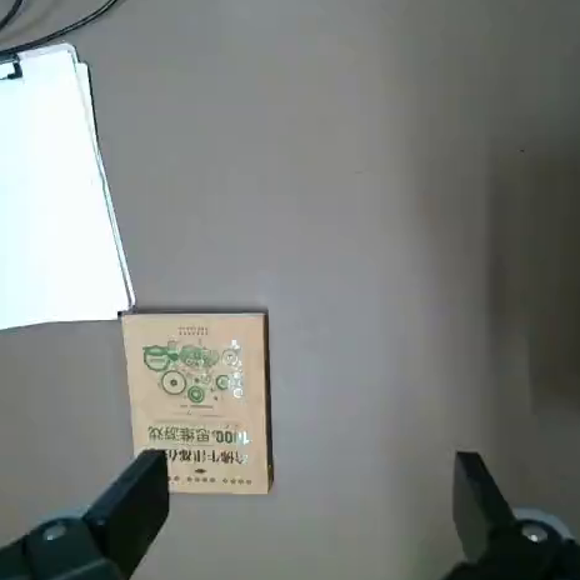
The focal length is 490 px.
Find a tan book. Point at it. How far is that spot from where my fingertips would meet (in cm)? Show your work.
Where the fingertips would meet: at (314, 459), depth ≈ 15.6 cm
Tan book: at (196, 366), depth ≈ 59.0 cm
Ahead = object depth - fingertip depth = 59.0 - 15.6 = 43.4 cm
Right of the fingertips ≈ -16.6 cm
Down from the fingertips ≈ 2.8 cm
Total distance = √(ahead² + right² + down²) = √(43.4² + (-16.6)² + 2.8²) = 46.6 cm
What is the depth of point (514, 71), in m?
0.534
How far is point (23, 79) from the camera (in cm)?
55.8
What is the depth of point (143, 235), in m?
0.581
